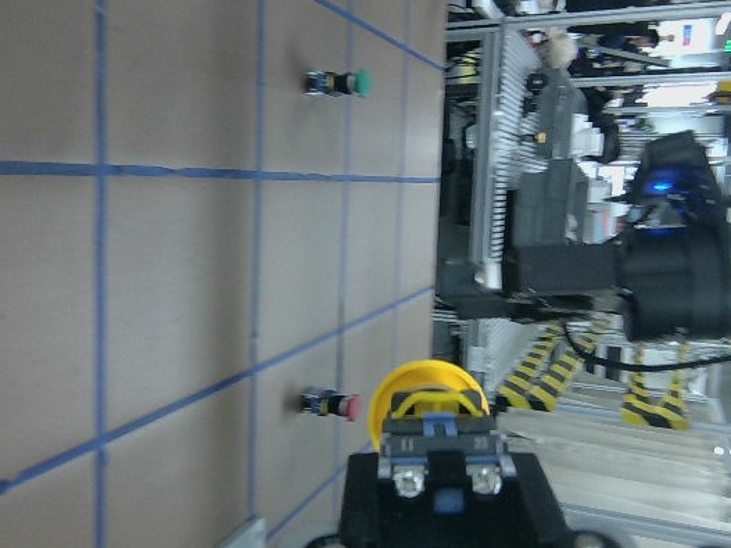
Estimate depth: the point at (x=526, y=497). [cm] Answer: 12.9 cm.
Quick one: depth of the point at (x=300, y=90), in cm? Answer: 63.2 cm.
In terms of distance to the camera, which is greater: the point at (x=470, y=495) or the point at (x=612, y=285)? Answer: The point at (x=612, y=285).
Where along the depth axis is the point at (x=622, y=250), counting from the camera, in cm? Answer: 38.3 cm.
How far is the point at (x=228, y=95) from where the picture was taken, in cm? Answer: 54.4 cm.
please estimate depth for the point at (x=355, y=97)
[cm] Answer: 73.6 cm.
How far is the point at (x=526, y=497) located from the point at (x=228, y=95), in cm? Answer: 48.1 cm.
